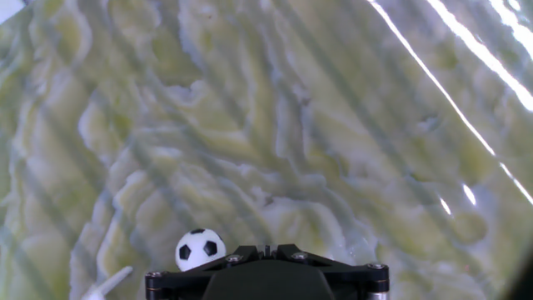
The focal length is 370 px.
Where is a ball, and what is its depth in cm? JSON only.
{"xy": [201, 248], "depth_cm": 25.8}
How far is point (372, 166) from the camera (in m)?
0.291
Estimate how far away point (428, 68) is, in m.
0.292
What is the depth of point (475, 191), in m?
0.290
